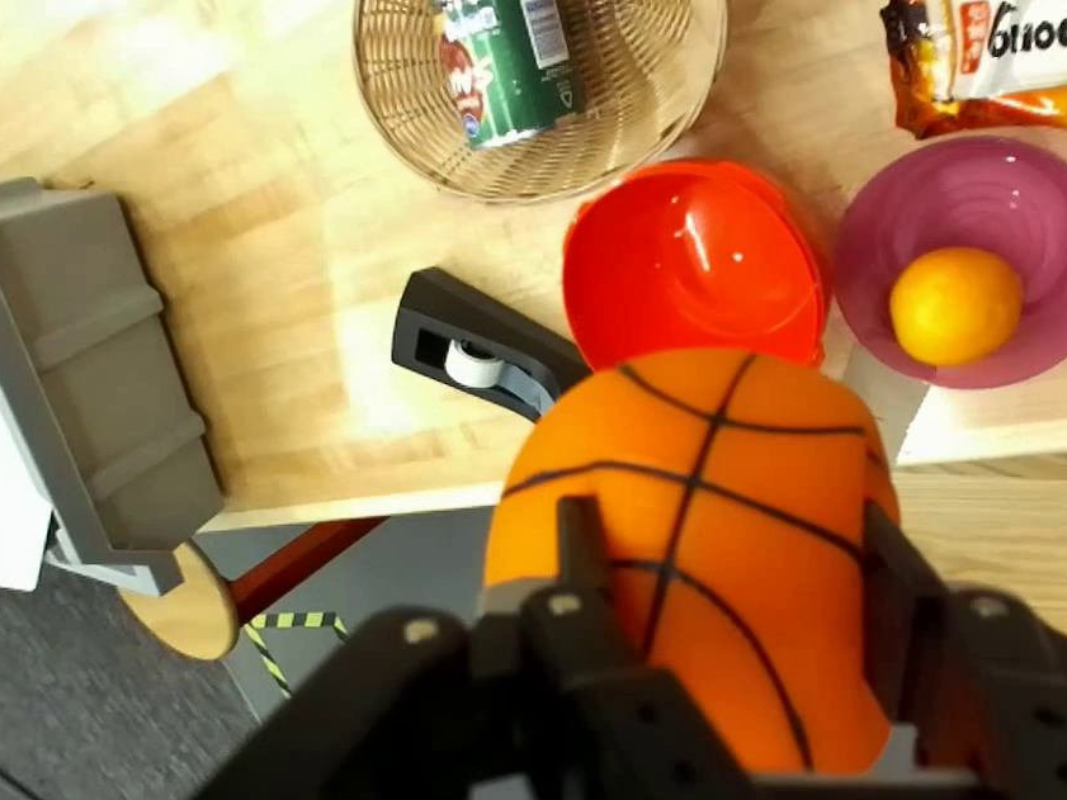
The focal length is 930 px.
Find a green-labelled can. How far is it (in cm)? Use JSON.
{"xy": [510, 75], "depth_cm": 46.4}
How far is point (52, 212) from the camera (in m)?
0.706
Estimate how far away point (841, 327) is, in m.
0.512
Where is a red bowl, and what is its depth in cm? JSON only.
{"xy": [688, 265], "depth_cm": 53.4}
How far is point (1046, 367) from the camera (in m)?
0.441
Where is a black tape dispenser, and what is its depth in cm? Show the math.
Location: (451, 317)
Edges: (464, 392), (507, 307)
Size in the image = √((507 - 464)² + (392 - 307)²) = 95 px
Physical size ≈ 6.2 cm
Distance from the camera = focal length · physical size / size in the image = 930 · 6.2 / 95 = 60.7 cm
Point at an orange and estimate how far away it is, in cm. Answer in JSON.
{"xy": [955, 308], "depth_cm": 42.5}
